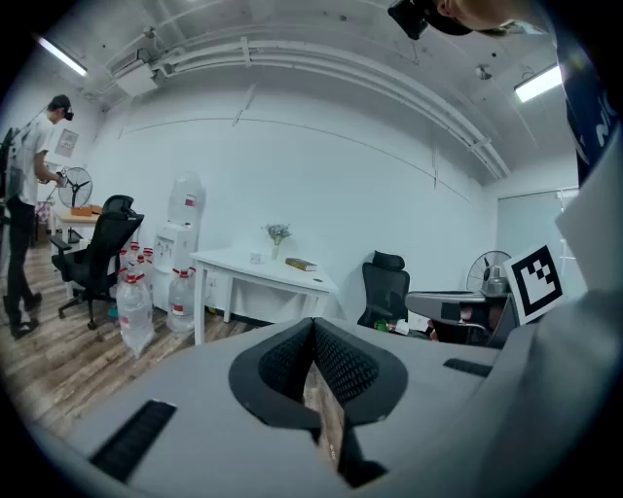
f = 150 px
Query: Can you tell me which is farther away, the spot at pixel <184, 255> or the spot at pixel <430, 160>?
Result: the spot at pixel <430, 160>
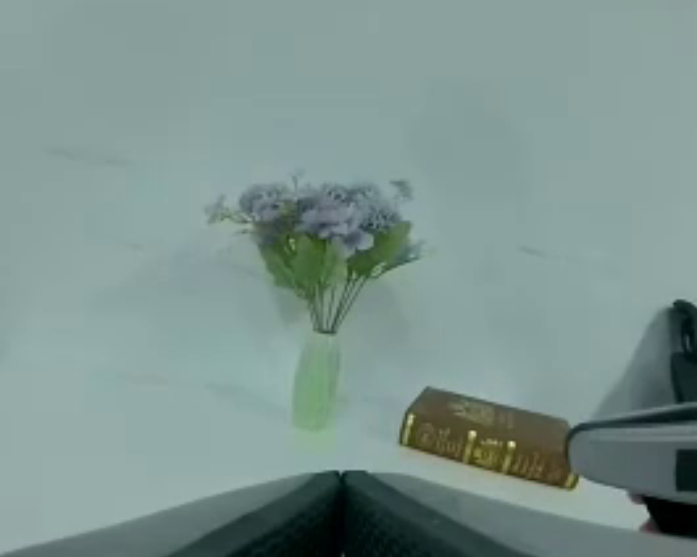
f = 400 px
Query: Can you tell me which is farther away, the spot at pixel <503, 93> or the spot at pixel <77, 308>?
Result: the spot at pixel <503, 93>
